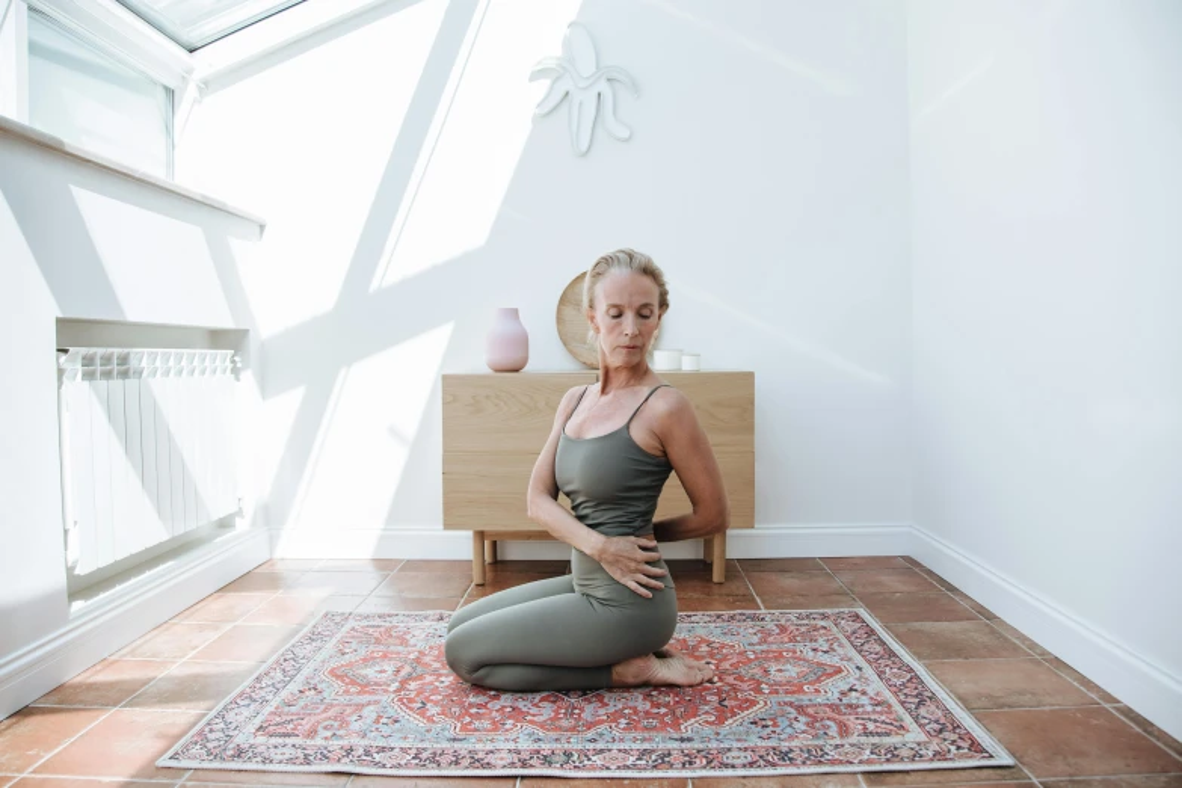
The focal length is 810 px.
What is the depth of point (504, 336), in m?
3.287
